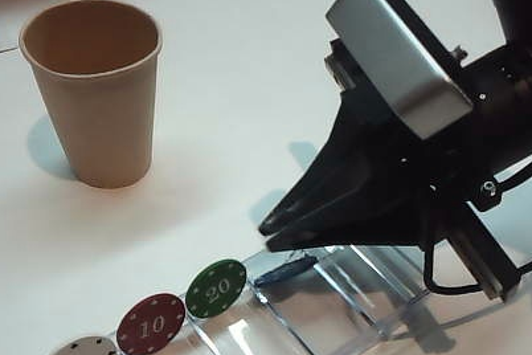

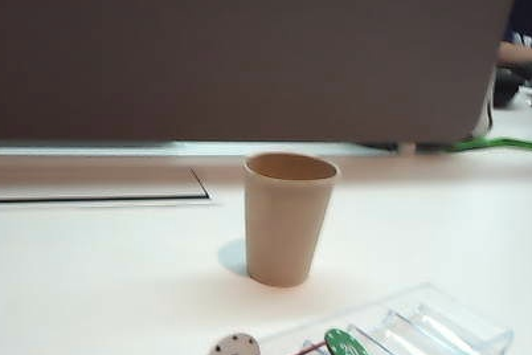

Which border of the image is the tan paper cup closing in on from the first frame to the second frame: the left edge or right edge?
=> right edge
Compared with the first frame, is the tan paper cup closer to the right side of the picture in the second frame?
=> yes
